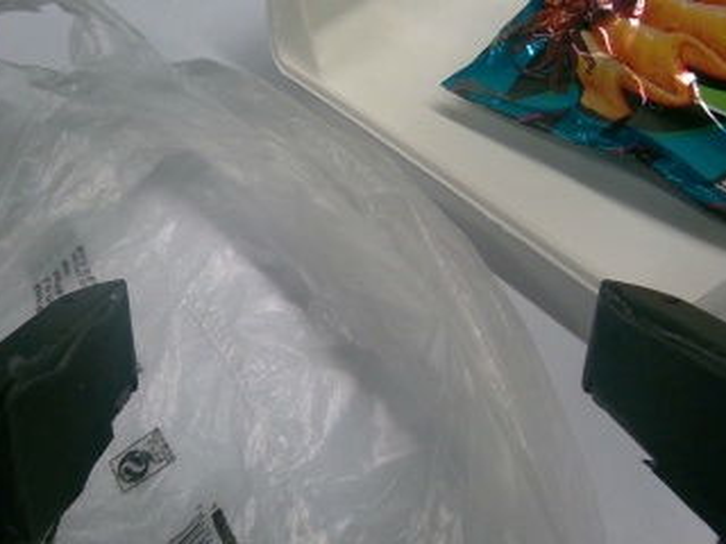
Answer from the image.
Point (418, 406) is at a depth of 0.184 meters.
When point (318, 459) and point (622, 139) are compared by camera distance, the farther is point (622, 139).
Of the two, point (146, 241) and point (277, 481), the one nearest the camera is point (277, 481).
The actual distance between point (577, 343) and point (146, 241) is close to 0.196 meters.
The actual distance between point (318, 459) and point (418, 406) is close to 0.041 meters.
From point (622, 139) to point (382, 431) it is 0.159 meters.
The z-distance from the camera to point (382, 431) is 0.180 meters.
